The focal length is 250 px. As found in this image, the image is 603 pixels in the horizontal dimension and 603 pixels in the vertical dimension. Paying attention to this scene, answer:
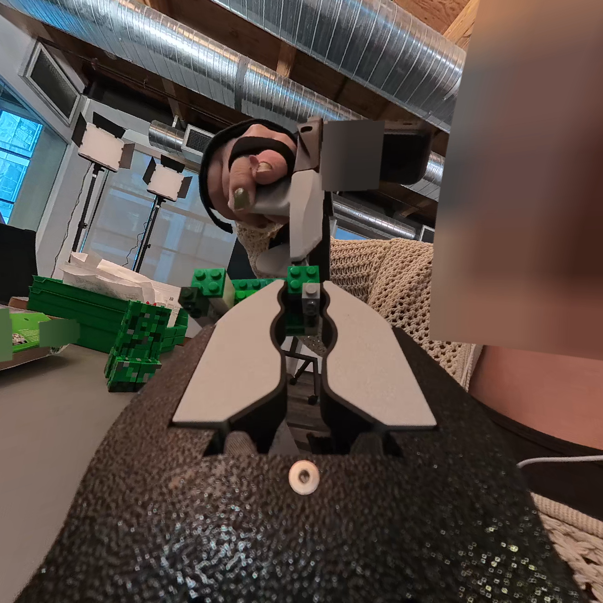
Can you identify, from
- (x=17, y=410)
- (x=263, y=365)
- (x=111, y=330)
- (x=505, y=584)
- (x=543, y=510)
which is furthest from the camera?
(x=111, y=330)

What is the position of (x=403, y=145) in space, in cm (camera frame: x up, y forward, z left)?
(12.4, 20.1, -8.1)

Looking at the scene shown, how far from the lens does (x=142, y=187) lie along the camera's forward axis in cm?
389.2

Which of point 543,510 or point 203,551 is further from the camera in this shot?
point 543,510

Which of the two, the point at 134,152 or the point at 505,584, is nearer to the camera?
the point at 505,584

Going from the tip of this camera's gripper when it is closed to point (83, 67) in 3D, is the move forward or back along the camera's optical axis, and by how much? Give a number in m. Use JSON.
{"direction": "forward", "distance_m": 3.064}

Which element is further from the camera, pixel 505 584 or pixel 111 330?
pixel 111 330

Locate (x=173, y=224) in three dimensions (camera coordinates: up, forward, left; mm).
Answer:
(1243, 4061, 2049)

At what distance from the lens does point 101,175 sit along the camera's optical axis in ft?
12.153

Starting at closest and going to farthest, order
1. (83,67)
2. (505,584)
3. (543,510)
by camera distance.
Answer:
(505,584)
(543,510)
(83,67)

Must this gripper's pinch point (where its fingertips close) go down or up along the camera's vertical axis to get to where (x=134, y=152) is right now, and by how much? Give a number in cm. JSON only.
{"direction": "up", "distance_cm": 224.5}

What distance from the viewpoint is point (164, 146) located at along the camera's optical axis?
3.375 m

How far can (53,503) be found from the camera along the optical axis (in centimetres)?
19.8

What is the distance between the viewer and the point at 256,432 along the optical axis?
0.071 meters

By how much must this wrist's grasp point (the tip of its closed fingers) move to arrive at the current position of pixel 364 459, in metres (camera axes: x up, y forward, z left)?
(-0.042, -0.092, -0.013)

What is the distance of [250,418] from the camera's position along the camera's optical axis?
0.066 meters

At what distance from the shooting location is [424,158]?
0.665ft

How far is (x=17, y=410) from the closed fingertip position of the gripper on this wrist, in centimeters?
39.4

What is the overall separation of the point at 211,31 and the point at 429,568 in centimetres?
384.4

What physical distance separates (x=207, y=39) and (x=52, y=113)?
244.3 cm

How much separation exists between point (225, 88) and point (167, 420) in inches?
116.62

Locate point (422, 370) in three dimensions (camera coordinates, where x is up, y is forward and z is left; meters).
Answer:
(-0.021, 0.077, -0.037)

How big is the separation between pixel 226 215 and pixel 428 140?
0.170 metres

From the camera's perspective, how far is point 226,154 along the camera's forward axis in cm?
20.2

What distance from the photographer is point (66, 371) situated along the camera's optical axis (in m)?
0.431

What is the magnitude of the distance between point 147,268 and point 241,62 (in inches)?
120.57
